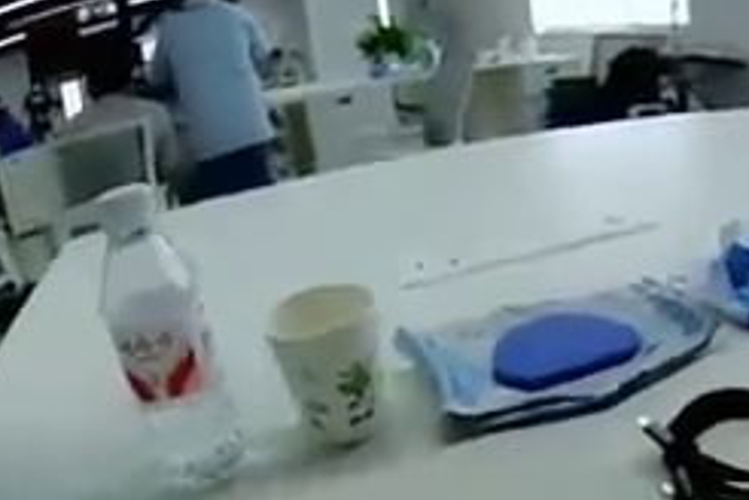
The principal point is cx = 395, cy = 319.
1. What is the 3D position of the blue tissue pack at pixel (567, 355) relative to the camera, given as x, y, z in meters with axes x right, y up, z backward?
(0.090, -0.018, -0.429)
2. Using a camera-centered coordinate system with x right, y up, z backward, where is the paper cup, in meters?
(-0.059, -0.005, -0.345)
